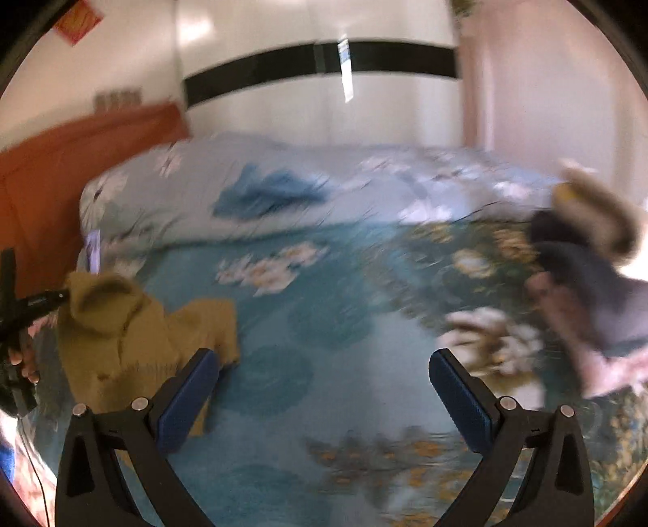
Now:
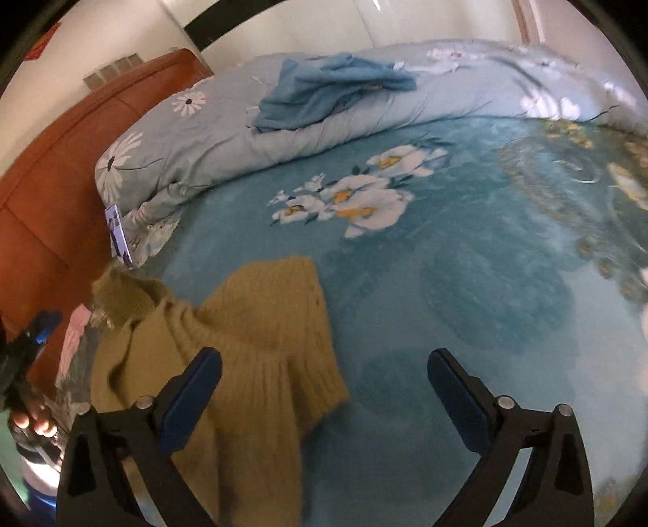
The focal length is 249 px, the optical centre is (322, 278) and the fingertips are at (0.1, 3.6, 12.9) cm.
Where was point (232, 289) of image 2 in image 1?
[184, 313]
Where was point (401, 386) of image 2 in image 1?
[268, 361]
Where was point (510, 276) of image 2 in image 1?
[337, 316]
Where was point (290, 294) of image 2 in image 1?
[219, 316]
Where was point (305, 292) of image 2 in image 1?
[226, 316]
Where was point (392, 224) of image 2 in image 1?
[281, 290]
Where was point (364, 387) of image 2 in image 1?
[249, 361]
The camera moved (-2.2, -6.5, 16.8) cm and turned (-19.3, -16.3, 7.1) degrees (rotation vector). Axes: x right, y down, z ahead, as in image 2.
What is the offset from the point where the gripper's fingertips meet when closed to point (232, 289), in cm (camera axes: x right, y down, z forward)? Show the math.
In image 1: (184, 313)
Lens distortion: too large to triangulate
Estimated depth ~ 20.6 cm
Right of the camera ~ -7.8 cm
Down from the camera ~ 0.9 cm
Offset = (right, down, depth) - fingertips = (-7.8, 0.9, 20.6) - (0.1, 3.6, 12.9) = (-7.9, -2.7, 7.7) cm
Between the fingers? no
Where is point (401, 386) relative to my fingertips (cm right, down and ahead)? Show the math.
In image 1: (268, 361)
Lens distortion: significant, but it mostly cancels in the depth
With the camera's turn undone = (268, 361) rotated by (19.3, 16.3, -7.1) degrees = (346, 275)
Shift in y = 275 - 386 = -111 px
Pixels from centre = 275 - 278 = -3 px
Depth = (focal length * move down - pixels from centre * move ahead) / shift = (249 * (-6.5) - (-3) * 16.8) / (-111) = (-1618.5 - (-50.4)) / (-111) = -1568.1 / (-111) = 14.1 cm
Right of the camera ~ 5.0 cm
Down from the camera ~ 6.8 cm
Offset = (right, down, depth) - fingertips = (5.0, 6.8, 14.1) - (0.1, 3.6, 12.9) = (4.9, 3.2, 1.2) cm
Between the fingers? no
